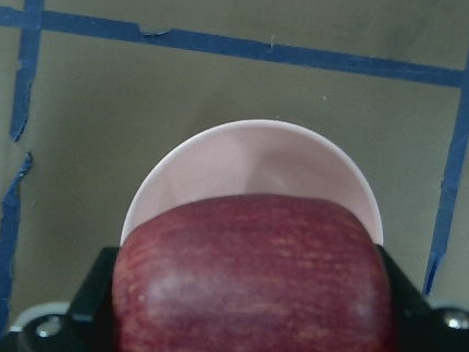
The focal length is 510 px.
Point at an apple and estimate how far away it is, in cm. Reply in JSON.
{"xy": [252, 307], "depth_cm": 10.5}
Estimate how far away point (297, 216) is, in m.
0.119
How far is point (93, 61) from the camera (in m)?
0.262
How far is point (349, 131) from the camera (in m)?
0.281
